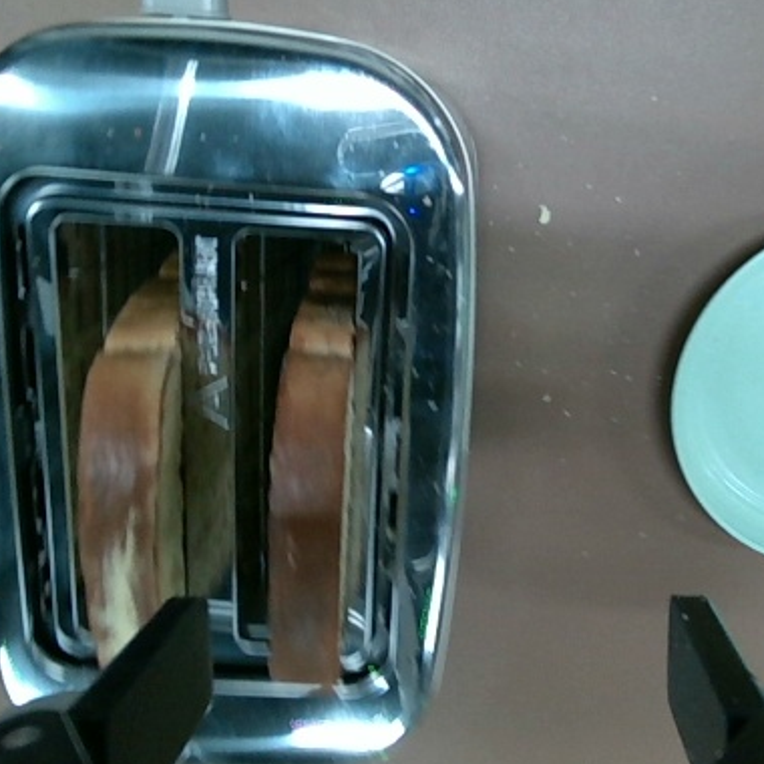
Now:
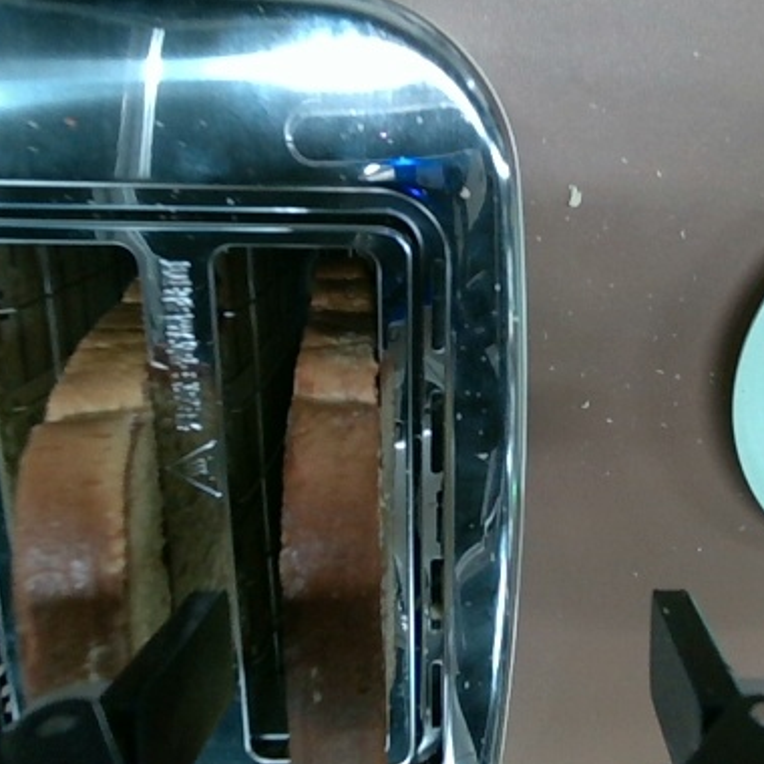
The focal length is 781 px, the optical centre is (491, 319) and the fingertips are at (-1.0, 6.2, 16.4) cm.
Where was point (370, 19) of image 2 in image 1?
[364, 69]
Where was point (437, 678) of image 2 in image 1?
[389, 590]
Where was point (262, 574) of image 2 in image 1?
[255, 501]
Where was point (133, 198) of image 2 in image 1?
[178, 190]
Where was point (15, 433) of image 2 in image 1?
[70, 371]
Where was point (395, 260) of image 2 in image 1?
[372, 249]
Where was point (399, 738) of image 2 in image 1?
[352, 634]
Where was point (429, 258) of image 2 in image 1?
[398, 249]
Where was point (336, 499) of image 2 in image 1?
[314, 424]
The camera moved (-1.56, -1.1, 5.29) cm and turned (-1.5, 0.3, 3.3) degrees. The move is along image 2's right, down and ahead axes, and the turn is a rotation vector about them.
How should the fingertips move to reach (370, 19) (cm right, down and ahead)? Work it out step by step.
In image 1: (364, 69)
Lens distortion: small
With the camera's turn undone = (364, 69) rotated by (1.5, -0.3, -3.3) degrees = (344, 54)
Shift in y = 54 − 19 = 35 px
Pixels from centre = 54 − 319 = -265 px
Depth = (focal length × move down − pixels from centre × move ahead) / shift = (781 × (-1.1) − (-265) × 5.29) / 35 = (-859.1 − (-1401.85)) / 35 = 542.75 / 35 = 15.5 cm
Right of the camera = (x − centre x) × depth / focal length = (370 − 491) × 15.5 / 781 = -2.4 cm
Down from the camera = (y − centre y) × depth / focal length = (19 − 319) × 15.5 / 781 = -6.0 cm
Offset = (right, down, depth) − fingertips = (-2.4, -6.0, 15.5) − (-1.0, 6.2, 16.4) = (-1.4, -12.2, -0.9) cm
Is that point where the fingertips would close? no
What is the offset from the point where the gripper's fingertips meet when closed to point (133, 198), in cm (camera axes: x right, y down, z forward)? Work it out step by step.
In image 1: (178, 190)
Lens distortion: small
With the camera's turn undone = (178, 190) rotated by (1.5, -0.3, -3.3) degrees = (164, 187)
Shift in x = 164 − 133 = 31 px
Pixels from centre = 164 − 491 = -327 px
Depth = (focal length × move right − pixels from centre × move ahead) / shift = (781 × (-1.56) − (-327) × 5.29) / 31 = (-1218.36 − (-1729.83)) / 31 = 511.47 / 31 = 16.5 cm
Right of the camera = (x − centre x) × depth / focal length = (133 − 491) × 16.5 / 781 = -7.6 cm
Down from the camera = (y − centre y) × depth / focal length = (198 − 319) × 16.5 / 781 = -2.6 cm
Offset = (right, down, depth) − fingertips = (-7.6, -2.6, 16.5) − (-1.0, 6.2, 16.4) = (-6.6, -8.8, 0.1) cm
Is that point where the fingertips would close? no
